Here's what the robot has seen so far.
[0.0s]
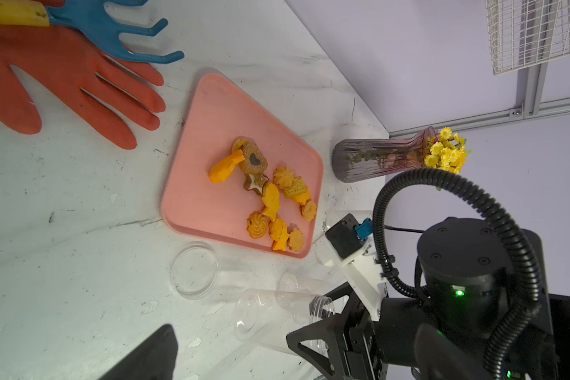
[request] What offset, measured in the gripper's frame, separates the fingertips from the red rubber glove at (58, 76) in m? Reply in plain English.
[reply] 0.221m to the left, 0.088m up and 0.181m forward from the fingertips.
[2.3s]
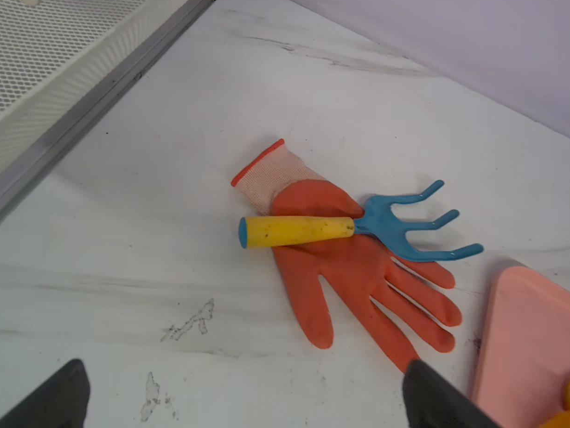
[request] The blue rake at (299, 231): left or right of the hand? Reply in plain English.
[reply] Easy: right.
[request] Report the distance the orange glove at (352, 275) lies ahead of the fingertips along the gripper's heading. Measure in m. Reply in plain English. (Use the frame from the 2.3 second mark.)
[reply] 0.146m from the fingertips.
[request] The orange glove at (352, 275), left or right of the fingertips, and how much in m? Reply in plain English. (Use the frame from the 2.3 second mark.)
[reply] 0.086m to the right.
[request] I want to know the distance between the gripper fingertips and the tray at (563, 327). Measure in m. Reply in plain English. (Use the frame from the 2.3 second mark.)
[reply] Roughly 0.348m.
